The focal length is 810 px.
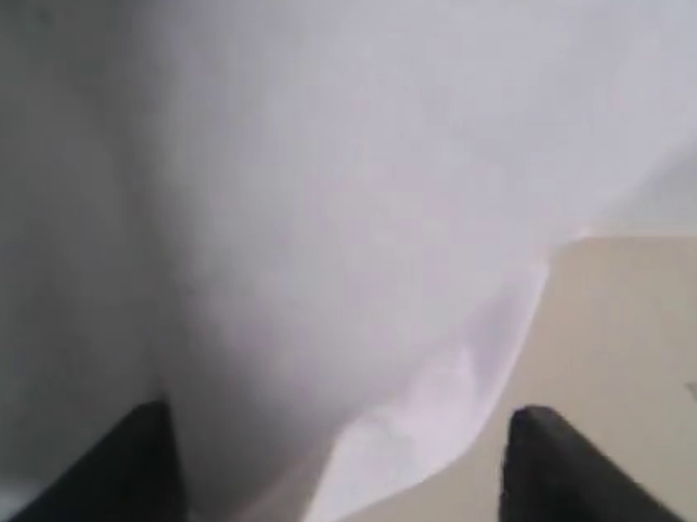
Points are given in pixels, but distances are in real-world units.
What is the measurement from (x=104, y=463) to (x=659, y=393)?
115mm

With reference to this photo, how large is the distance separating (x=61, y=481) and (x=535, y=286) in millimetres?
104

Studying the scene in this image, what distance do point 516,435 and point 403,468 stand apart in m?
0.049

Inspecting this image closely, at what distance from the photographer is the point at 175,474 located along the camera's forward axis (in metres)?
0.112

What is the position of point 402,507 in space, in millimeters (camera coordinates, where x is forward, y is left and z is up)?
(161, -10, -48)

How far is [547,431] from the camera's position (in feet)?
0.353

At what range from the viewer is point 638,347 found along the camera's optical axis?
0.552 ft

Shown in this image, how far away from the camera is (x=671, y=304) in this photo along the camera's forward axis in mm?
170

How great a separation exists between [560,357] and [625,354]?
1.3 centimetres

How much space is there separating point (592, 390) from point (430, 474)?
0.037 m

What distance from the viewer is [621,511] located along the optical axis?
3.48 inches

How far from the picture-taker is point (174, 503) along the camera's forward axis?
112 millimetres

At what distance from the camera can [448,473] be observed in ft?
0.533

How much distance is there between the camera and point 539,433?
0.351 ft

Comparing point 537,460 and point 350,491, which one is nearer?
point 537,460

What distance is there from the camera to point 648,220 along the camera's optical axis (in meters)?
0.170

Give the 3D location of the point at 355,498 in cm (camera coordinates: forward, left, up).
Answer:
(15.6, -0.1, -4.5)

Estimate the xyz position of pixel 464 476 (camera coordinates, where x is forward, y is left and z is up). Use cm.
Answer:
(16.2, -2.3, -4.2)

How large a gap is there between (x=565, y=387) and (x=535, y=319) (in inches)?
0.58
